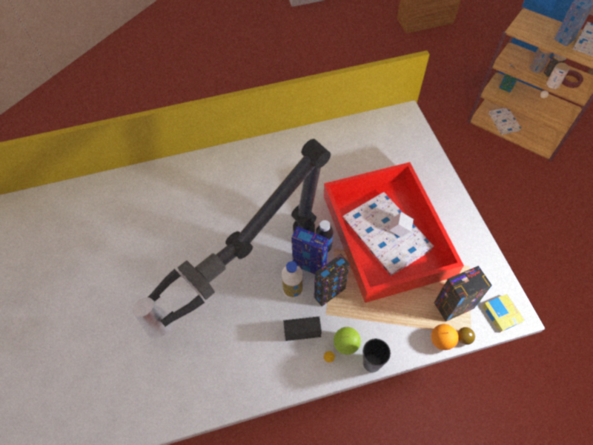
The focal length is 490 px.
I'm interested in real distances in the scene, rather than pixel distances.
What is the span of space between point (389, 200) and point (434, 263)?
253mm

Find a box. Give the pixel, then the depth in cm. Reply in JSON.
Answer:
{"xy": [302, 328], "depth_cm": 136.9}

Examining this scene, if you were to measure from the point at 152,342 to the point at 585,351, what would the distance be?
1.990 meters

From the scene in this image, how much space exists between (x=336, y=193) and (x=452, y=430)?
1.236 m

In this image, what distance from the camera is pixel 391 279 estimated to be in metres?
1.501

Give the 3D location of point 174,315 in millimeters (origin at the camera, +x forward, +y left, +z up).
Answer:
(1277, 315, -240)

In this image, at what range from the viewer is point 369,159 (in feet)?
5.729

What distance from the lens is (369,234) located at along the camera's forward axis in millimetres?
1561

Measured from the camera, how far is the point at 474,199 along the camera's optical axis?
2.762m

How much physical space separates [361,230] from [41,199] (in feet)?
3.564

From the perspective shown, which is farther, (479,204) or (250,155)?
(479,204)

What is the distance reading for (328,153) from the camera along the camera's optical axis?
129.0 cm

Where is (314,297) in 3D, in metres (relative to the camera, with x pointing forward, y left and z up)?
(1.472, -0.054, -0.224)

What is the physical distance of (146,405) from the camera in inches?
52.22

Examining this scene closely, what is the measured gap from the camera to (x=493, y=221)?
2685 mm

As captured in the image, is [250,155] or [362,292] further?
[250,155]

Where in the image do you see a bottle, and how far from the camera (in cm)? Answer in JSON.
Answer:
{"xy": [292, 280], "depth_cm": 137.5}

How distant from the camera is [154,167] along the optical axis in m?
1.745

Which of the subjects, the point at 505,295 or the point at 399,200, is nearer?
the point at 505,295

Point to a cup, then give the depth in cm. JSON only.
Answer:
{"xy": [151, 317], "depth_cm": 126.2}
